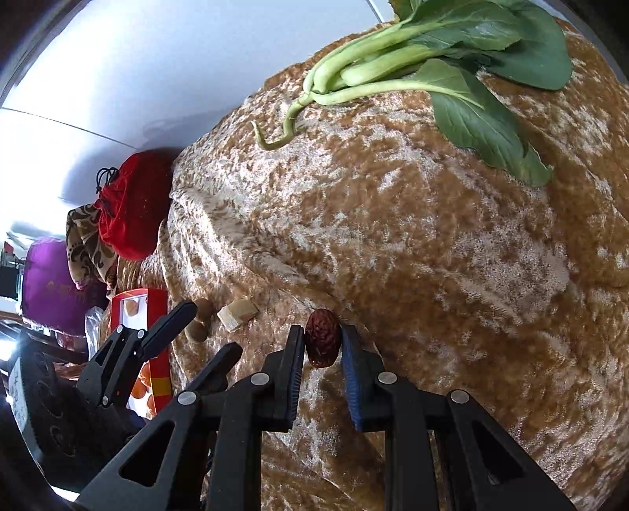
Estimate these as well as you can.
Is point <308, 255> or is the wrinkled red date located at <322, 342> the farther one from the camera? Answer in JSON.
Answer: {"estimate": "point <308, 255>"}
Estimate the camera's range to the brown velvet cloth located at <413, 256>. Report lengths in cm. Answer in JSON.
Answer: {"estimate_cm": 11.1}
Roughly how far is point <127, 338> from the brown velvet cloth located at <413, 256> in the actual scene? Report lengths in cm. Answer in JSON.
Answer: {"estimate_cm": 20.9}
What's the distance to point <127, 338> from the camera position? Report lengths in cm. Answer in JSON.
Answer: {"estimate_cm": 14.1}
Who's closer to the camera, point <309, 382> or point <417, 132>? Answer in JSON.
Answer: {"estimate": "point <417, 132>"}
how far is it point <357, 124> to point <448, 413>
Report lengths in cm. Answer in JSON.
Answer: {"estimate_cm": 16.6}
